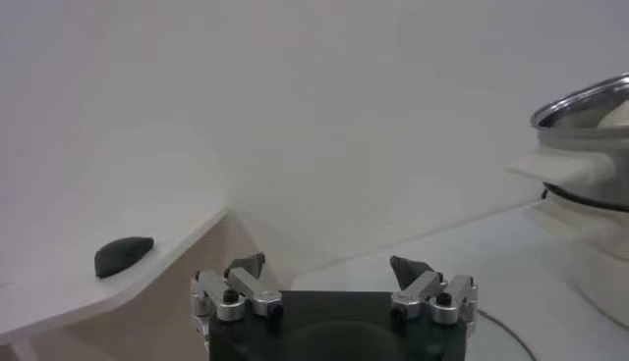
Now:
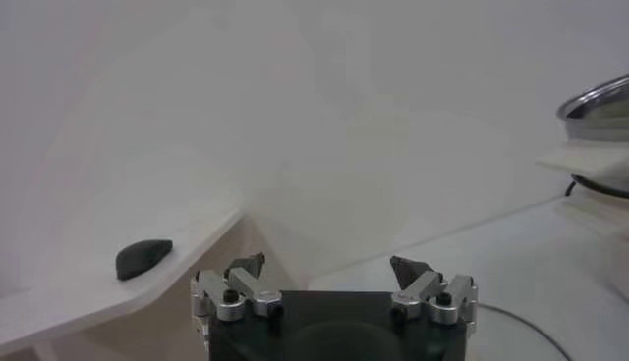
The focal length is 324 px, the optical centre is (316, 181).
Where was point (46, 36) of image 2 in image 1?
[25, 26]
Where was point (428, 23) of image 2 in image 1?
[413, 27]
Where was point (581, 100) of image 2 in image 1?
[552, 108]
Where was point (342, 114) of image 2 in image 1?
[327, 114]
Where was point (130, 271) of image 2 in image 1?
[109, 268]
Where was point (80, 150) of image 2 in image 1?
[60, 144]
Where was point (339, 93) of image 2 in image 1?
[324, 94]
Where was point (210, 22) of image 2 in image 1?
[196, 18]
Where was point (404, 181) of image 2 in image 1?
[387, 182]
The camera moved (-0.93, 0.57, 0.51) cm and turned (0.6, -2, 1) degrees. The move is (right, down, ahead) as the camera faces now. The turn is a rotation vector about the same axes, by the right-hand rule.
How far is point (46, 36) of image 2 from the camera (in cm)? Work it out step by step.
In image 1: (25, 26)
Lens distortion: small
With the camera's turn undone = (25, 26) rotated by (-0.6, 2, -1) degrees = (44, 40)
Shift in y = 40 - 36 = 4 px, too small to triangulate
Estimated depth: about 62.7 cm
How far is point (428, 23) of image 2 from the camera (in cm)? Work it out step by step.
In image 1: (413, 27)
Lens distortion: small
With the camera's turn undone = (413, 27) rotated by (-0.6, 2, -1) degrees = (422, 28)
Shift in x = 422 - 428 = -6 px, too small to triangulate
Estimated depth: about 56.0 cm
